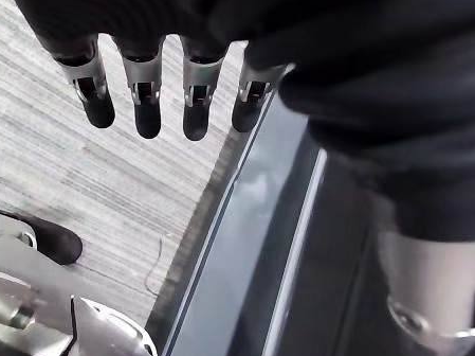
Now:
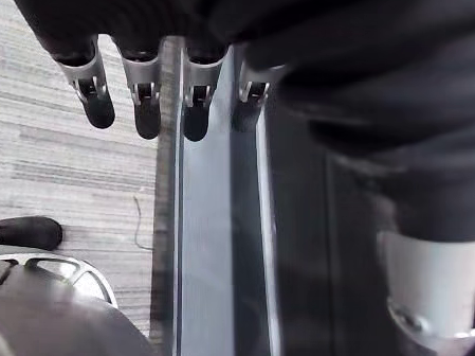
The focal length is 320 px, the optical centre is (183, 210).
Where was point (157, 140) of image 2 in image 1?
[200, 194]
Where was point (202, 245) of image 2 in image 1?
[207, 313]
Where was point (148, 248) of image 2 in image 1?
[154, 293]
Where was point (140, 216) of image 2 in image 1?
[158, 259]
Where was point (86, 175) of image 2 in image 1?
[125, 203]
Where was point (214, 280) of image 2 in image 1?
[206, 353]
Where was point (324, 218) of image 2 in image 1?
[334, 332]
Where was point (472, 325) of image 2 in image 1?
on the gripper
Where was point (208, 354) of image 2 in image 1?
out of view
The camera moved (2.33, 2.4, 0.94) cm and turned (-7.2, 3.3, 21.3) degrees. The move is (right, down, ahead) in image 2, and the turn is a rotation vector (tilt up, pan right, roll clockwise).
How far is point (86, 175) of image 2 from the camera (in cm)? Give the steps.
In image 1: (125, 203)
Lens distortion: small
Corrected for the turn = (125, 203) rotated by (7.2, -3.3, -21.3) degrees = (100, 189)
Parallax in x = 100 - 86 = 14 px
Pixels from centre = 100 - 183 = -83 px
Depth = (focal length * move right - pixels from centre * move ahead) / parallax = (320 * 2.33 - (-83) * 0.94) / 14 = (745.6 - (-78.02)) / 14 = 823.62 / 14 = 58.8 cm
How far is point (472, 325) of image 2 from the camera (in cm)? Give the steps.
In image 1: it moves with the camera, so can't triangulate
Depth: about 7.8 cm
